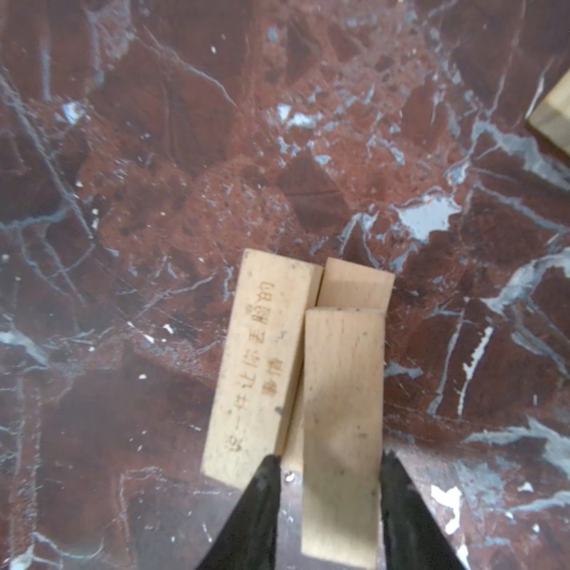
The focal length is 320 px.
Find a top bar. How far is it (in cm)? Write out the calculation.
Pixel: (341, 419)
Endpoints: (302, 437), (382, 439)
Span in the image = √((382 − 302)² + (439 − 437)²) = 80 px
True span ≈ 2.5 cm
Depth = focal length × true span ÷ span in the image = 320 × 2.5 ÷ 80 = 10.0 cm
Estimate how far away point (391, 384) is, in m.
0.13
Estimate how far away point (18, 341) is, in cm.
16.7
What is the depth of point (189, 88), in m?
0.14
